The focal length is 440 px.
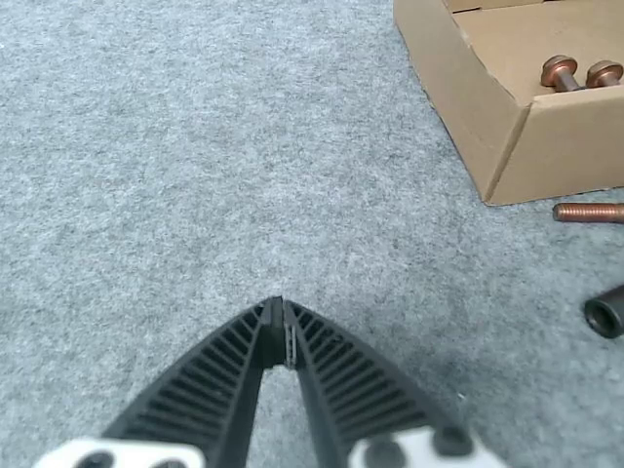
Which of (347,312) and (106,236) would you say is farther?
(106,236)

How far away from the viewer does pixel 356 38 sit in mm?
323

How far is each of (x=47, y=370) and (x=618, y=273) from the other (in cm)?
26.1

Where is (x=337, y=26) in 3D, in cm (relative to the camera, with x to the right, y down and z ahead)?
(2.1, -15.6, 33.2)

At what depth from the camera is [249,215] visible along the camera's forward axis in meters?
0.23

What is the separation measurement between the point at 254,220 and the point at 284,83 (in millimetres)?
114

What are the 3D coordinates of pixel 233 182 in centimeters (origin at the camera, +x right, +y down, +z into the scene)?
(-4.3, -2.9, 24.5)

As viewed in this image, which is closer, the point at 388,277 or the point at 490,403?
the point at 490,403

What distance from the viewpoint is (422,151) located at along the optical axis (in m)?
0.26

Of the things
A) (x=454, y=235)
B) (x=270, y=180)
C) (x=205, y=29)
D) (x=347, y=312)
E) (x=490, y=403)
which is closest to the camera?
(x=490, y=403)

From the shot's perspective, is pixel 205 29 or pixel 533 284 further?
pixel 205 29

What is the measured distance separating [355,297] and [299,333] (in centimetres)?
9.4

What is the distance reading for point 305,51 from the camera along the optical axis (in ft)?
1.03

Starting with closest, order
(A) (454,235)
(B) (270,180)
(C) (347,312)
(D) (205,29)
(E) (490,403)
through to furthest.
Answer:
(E) (490,403)
(C) (347,312)
(A) (454,235)
(B) (270,180)
(D) (205,29)

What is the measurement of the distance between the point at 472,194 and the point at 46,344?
0.22 m

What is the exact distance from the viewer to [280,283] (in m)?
0.21

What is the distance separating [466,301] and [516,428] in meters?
0.05

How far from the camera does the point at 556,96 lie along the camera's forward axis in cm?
18.3

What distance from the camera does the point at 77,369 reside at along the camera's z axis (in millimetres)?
189

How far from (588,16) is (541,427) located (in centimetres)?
30.7

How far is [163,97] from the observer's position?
28.9cm

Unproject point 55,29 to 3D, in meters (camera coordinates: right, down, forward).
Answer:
(-0.197, -0.158, 0.340)

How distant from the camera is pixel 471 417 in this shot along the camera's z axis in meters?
0.17
